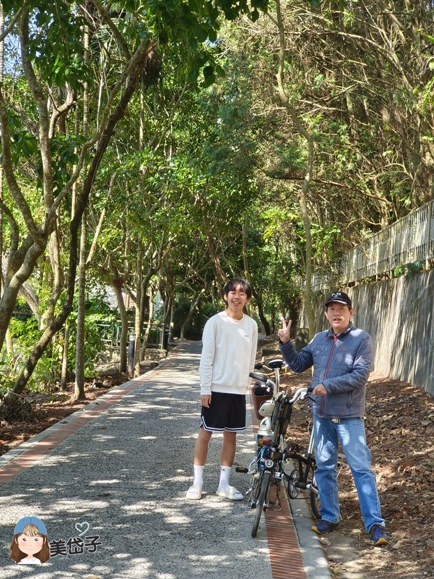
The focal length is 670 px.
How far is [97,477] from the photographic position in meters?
6.38

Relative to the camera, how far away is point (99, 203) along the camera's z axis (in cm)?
1852

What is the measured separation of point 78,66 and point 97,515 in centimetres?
552

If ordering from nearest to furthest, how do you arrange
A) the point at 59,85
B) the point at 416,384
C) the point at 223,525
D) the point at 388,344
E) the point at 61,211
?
the point at 223,525, the point at 59,85, the point at 416,384, the point at 388,344, the point at 61,211

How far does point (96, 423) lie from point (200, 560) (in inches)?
202

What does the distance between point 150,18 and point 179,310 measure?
4240 cm

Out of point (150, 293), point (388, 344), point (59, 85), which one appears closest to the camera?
point (59, 85)

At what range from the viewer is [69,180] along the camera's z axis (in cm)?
888

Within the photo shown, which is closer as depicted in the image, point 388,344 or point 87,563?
point 87,563

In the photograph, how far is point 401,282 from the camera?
1256cm

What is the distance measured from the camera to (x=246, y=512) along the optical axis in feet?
18.3

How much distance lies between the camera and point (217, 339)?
585 cm

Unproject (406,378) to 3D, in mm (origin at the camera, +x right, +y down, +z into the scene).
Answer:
(3186, 1493, 11336)

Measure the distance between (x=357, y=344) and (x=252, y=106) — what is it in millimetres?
11698

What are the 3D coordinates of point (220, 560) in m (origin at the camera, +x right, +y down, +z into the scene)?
(0.03, 1.81, 4.50)

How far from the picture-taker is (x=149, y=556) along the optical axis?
4.46m

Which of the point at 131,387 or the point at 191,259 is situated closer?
the point at 131,387

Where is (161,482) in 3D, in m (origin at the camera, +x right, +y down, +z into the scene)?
(-0.52, 1.82, 6.36)

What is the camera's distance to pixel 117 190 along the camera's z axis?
1809 cm

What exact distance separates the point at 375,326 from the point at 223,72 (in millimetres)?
9514

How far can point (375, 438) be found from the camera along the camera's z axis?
27.6 ft

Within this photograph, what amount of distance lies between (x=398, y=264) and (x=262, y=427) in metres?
8.77

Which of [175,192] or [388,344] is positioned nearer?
[388,344]
